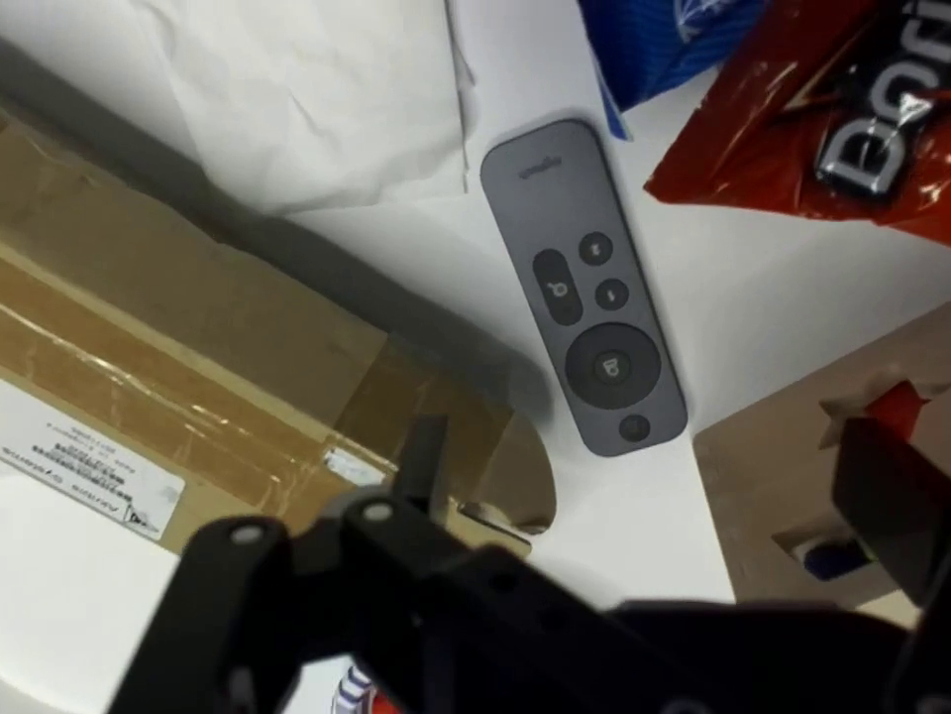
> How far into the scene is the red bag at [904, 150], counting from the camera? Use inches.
About 8 inches.
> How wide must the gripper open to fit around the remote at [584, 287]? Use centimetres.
About 5 centimetres.
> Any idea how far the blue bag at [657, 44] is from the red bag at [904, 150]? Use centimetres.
About 7 centimetres.
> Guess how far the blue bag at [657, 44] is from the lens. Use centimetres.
About 20 centimetres.
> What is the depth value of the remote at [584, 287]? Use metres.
About 0.29 metres.
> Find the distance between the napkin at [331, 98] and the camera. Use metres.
About 0.27 metres.
